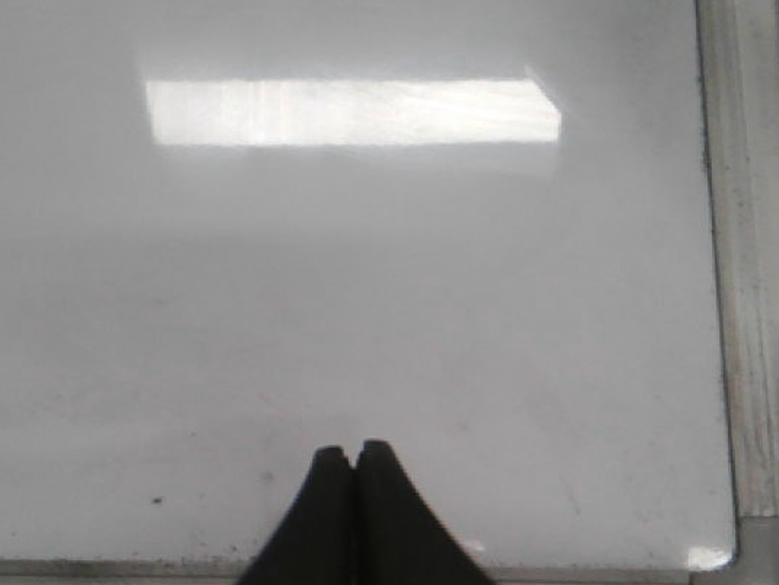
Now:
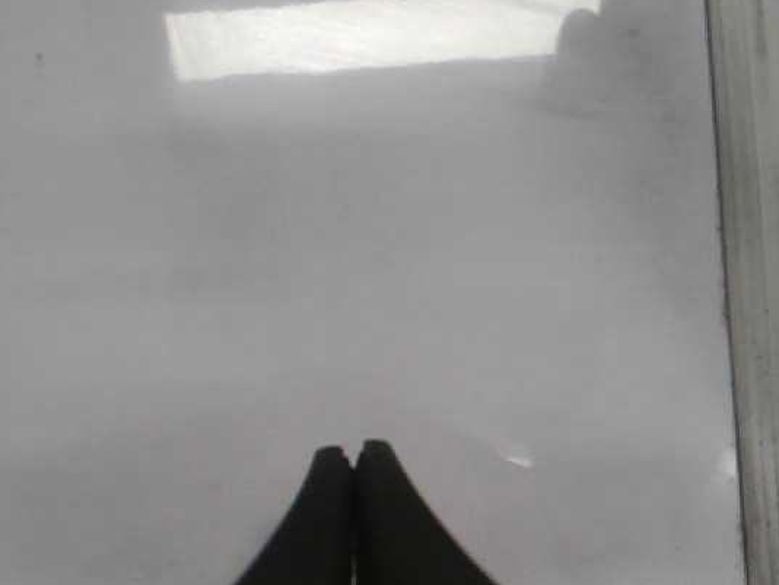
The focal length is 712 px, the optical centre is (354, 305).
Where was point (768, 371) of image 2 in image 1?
[749, 221]
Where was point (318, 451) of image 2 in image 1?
on the gripper
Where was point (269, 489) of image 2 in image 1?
[215, 315]
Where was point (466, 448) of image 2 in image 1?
[432, 285]
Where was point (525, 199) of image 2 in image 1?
[506, 40]
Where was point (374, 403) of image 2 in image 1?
[337, 232]
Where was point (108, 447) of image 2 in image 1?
[38, 258]
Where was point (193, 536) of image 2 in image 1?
[124, 360]
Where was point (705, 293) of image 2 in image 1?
[685, 144]
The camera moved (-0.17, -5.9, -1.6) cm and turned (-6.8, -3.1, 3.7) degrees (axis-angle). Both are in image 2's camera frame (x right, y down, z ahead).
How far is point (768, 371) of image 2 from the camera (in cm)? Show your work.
Match in image 1: (749, 221)
Lens distortion: small
Corrected for the turn = (749, 221) rotated by (6.8, 3.1, -3.7) degrees = (802, 101)
Disparity in y = 101 - 371 = -270 px
Pixels from centre = 101 - 305 = -204 px
Depth = (focal length × move down - pixels from centre × move ahead) / disparity = (712 × (-5.9) - (-204) × (-1.6)) / (-270) = (-4200.8 - 326.4) / (-270) = -4527.2 / (-270) = 16.8 cm
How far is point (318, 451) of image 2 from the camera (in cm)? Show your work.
Match in image 1: it moves with the camera, so can't triangulate
Depth ≈ 10.9 cm
